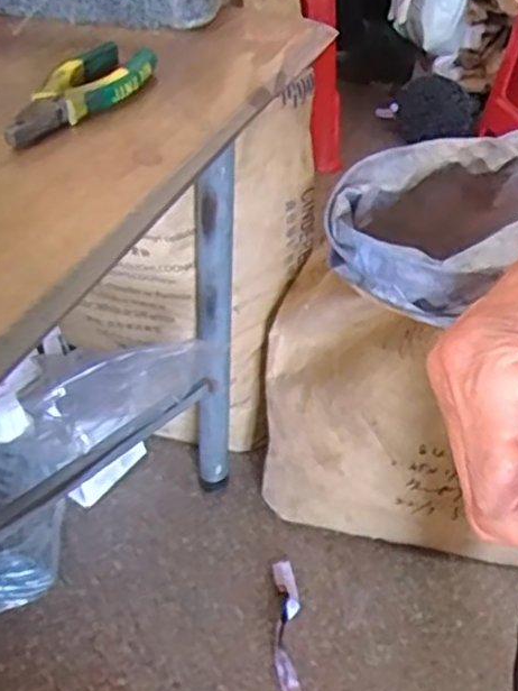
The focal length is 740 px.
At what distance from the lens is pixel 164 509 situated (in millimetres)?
1024

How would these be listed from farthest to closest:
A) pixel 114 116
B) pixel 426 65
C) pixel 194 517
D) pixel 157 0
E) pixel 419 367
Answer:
pixel 426 65
pixel 194 517
pixel 419 367
pixel 157 0
pixel 114 116

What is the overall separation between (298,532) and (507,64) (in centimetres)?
149.3

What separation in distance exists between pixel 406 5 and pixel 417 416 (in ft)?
5.397

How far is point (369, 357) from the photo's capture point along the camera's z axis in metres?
0.843

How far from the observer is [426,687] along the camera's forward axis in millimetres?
825

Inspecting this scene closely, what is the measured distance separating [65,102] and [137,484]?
2.214 ft

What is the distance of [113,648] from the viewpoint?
876 mm

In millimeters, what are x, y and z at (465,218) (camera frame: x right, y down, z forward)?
(295, -181, 1021)

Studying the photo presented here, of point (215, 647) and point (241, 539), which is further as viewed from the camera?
point (241, 539)

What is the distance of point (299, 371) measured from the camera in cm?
92.8

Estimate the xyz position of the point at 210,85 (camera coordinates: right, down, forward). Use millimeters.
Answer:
(-37, -199, 565)

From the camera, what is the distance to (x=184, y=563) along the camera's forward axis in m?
0.960

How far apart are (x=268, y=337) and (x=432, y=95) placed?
1303 mm

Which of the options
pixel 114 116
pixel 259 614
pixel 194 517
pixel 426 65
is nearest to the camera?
pixel 114 116

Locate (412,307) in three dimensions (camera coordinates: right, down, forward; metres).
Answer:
(0.157, -0.038, 0.743)

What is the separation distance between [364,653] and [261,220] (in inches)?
20.45

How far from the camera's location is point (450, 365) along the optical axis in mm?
206

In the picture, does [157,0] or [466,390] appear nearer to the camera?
[466,390]

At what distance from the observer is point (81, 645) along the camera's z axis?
0.878m

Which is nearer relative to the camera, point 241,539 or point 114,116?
point 114,116

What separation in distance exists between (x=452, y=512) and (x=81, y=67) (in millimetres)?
645

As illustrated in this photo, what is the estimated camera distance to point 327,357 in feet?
2.959
